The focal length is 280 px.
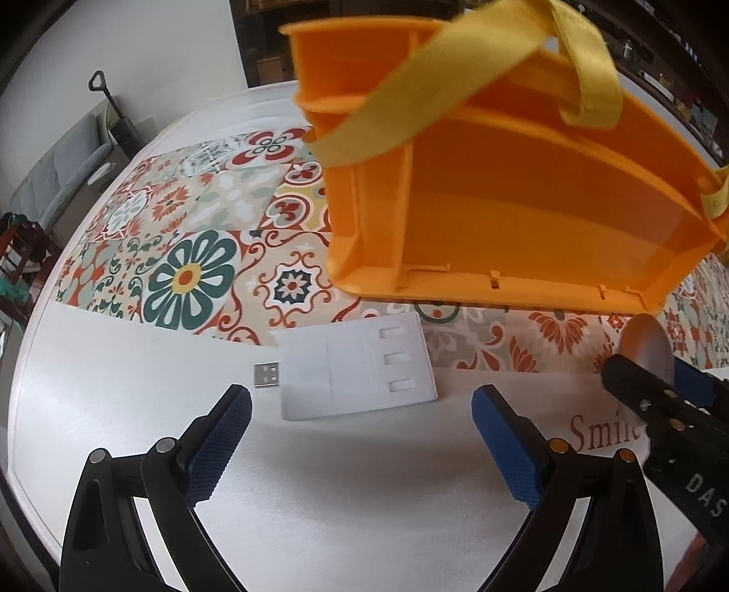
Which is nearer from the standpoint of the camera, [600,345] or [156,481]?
[156,481]

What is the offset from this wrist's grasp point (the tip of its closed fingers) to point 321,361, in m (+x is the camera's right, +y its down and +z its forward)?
(-0.019, -0.009, 0.006)

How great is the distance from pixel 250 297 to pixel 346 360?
84 millimetres

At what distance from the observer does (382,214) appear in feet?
0.403

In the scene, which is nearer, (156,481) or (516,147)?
(156,481)

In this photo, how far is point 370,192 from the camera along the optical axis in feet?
0.370

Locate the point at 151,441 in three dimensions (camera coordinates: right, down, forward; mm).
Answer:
(-134, 85, 127)

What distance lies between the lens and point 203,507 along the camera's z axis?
110 mm

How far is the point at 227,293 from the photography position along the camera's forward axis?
0.179 m

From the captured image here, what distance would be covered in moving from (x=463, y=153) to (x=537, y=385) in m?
0.133

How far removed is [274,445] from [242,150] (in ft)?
1.063

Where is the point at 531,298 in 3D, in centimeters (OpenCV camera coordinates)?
(10.5, -0.7, 15.0)

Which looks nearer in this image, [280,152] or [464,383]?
[464,383]

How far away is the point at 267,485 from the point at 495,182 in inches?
7.08

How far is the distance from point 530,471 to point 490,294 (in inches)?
4.40

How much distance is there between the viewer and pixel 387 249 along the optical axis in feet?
0.473

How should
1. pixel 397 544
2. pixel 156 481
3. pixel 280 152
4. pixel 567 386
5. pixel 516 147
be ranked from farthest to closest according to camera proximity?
pixel 280 152, pixel 567 386, pixel 397 544, pixel 516 147, pixel 156 481

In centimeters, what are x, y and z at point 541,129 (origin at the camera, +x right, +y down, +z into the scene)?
(5.9, -5.9, 6.2)

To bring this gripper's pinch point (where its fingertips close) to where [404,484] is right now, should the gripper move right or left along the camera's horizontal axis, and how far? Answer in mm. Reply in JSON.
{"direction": "right", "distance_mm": 22}

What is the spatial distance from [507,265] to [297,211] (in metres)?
0.162

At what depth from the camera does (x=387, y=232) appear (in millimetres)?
133

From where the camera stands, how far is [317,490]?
119 mm

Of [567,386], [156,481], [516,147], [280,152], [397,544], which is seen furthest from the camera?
[280,152]

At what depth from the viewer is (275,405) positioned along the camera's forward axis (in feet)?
0.464

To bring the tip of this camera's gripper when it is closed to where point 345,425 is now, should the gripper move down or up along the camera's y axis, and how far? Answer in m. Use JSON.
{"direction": "down", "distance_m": 0.024}

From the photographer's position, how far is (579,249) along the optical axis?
0.123 metres

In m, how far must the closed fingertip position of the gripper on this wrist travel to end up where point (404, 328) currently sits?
0.036
